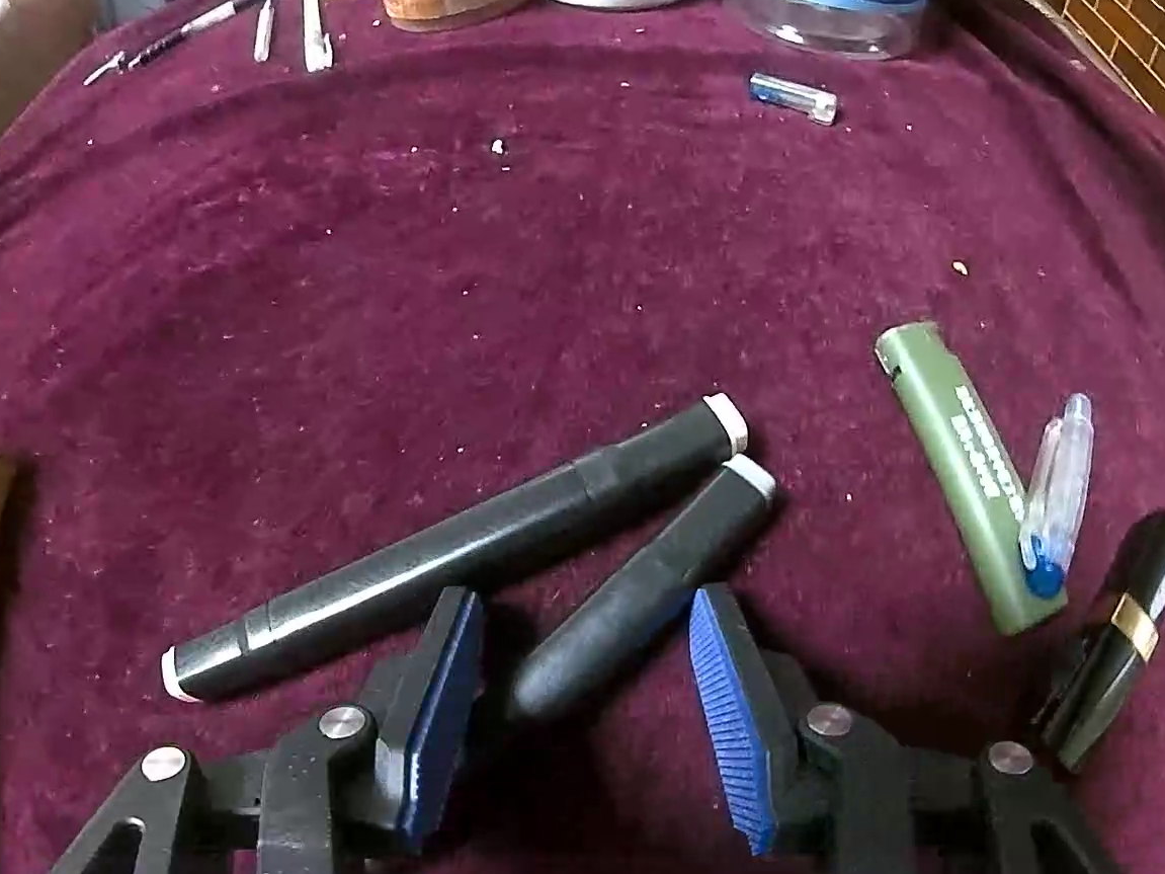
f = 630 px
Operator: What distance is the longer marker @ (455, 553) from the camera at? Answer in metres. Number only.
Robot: 0.126
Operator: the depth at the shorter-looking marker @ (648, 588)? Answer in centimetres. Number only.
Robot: 11.9
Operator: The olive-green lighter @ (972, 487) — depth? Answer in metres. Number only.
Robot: 0.119
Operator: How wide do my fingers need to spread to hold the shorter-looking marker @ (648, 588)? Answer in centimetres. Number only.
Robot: 1.5
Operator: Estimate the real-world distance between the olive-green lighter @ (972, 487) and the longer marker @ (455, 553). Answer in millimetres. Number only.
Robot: 113
